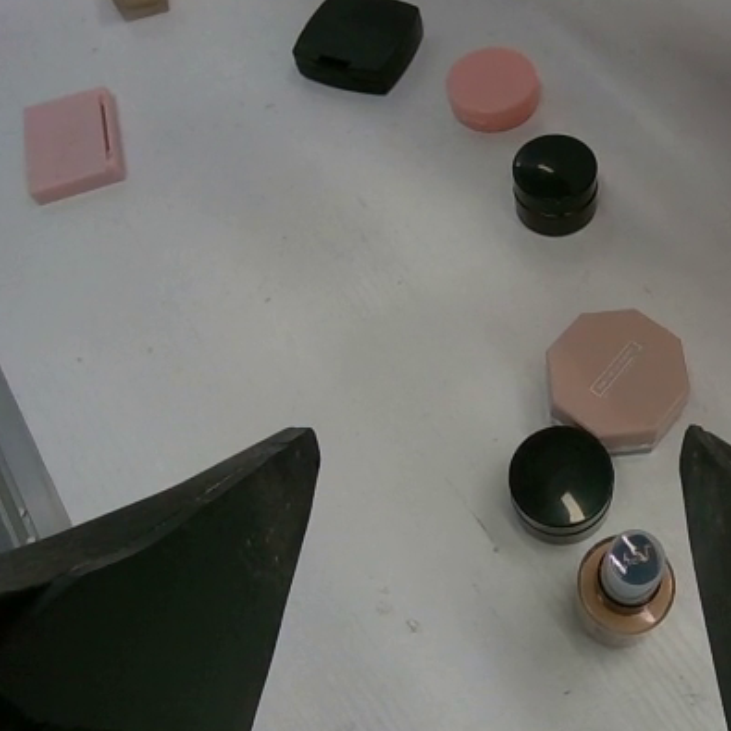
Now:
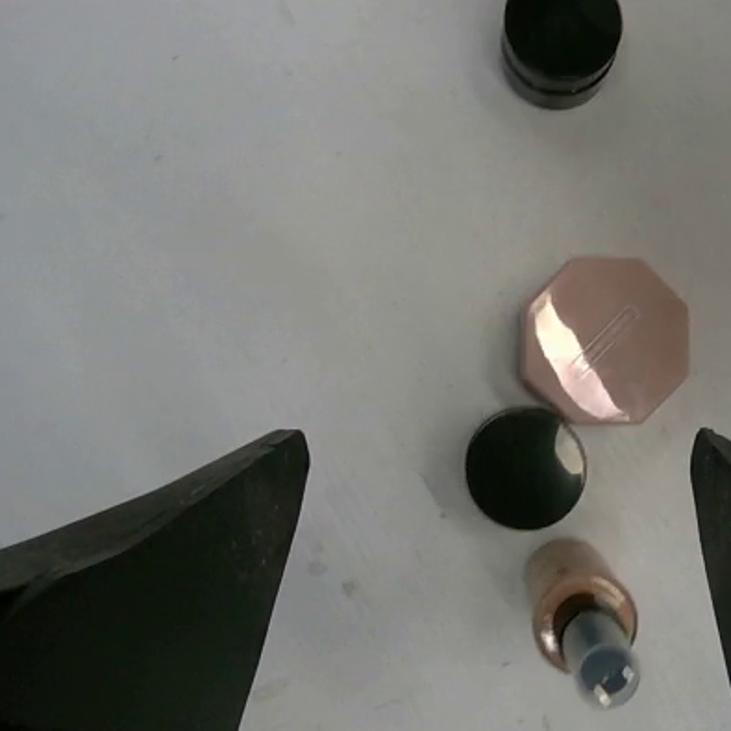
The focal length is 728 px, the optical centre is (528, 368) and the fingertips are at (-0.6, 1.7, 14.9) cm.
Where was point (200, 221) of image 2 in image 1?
[297, 338]
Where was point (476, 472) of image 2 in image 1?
[515, 488]
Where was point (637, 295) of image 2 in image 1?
[637, 334]
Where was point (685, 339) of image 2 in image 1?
[682, 362]
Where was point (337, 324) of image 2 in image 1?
[400, 401]
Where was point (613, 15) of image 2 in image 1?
[588, 157]
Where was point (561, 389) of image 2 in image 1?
[583, 409]
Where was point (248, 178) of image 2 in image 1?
[333, 306]
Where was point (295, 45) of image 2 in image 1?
[368, 220]
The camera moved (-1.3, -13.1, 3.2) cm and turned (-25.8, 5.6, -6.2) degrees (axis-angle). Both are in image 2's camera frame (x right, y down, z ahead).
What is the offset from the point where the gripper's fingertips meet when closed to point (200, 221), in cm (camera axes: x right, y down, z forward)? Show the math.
Same point in image 1: (297, 338)
Lens distortion: small
With the camera's turn undone = (297, 338) rotated by (25.8, -5.6, 6.2) degrees = (200, -67)
Shift in y = -67 - 221 = -288 px
Pixels from centre = -67 - 368 = -435 px
Depth = (focal length × move down - pixels from centre × move ahead) / shift = (728 × (-13.1) - (-435) × 3.2) / (-288) = (-9536.8 - (-1392)) / (-288) = -8144.8 / (-288) = 28.3 cm
Right of the camera = (x - centre x) × depth / focal length = (200 - 528) × 28.3 / 728 = -12.8 cm
Down from the camera = (y - centre y) × depth / focal length = (221 - 368) × 28.3 / 728 = -5.7 cm
From the fingertips = (right, down, depth) - fingertips = (-12.8, -5.7, 28.3) - (-0.6, 1.7, 14.9) = (-12.2, -7.4, 13.4) cm
Is that point where the fingertips would close? no
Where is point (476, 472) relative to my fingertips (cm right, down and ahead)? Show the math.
Same point in image 1: (515, 488)
Lens distortion: small
With the camera's turn undone = (515, 488) rotated by (25.8, -5.6, 6.2) degrees = (446, 147)
Shift in y = 147 - 472 = -325 px
Pixels from centre = 147 - 368 = -221 px
Depth = (focal length × move down - pixels from centre × move ahead) / shift = (728 × (-13.1) - (-221) × 3.2) / (-325) = (-9536.8 - (-707.2)) / (-325) = -8829.6 / (-325) = 27.2 cm
Right of the camera = (x - centre x) × depth / focal length = (476 - 528) × 27.2 / 728 = -1.9 cm
Down from the camera = (y - centre y) × depth / focal length = (472 - 368) × 27.2 / 728 = 3.9 cm
From the fingertips = (right, down, depth) - fingertips = (-1.9, 3.9, 27.2) - (-0.6, 1.7, 14.9) = (-1.3, 2.2, 12.3) cm
Is that point where the fingertips would close? no
